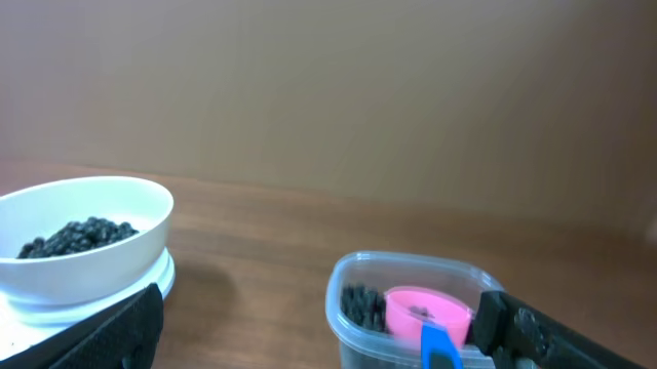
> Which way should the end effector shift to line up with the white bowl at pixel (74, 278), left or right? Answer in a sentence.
The side of the gripper that the white bowl at pixel (74, 278) is on is the left.
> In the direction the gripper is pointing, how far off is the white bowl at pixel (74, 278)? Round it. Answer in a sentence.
The white bowl at pixel (74, 278) lies ahead of the gripper tips, along the gripper axis, by 0.13 m.
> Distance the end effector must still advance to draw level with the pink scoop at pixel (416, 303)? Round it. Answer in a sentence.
The approach-axis offset between the TCP and the pink scoop at pixel (416, 303) is 0.18 m.
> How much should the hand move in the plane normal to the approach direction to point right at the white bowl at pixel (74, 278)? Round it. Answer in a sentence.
It's 0.20 m to the left and 0.11 m down in the gripper's frame.
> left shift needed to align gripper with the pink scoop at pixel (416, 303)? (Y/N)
N
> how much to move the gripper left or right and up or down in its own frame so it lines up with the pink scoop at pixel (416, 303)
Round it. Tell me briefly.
Go 0.09 m to the right and 0.17 m down.
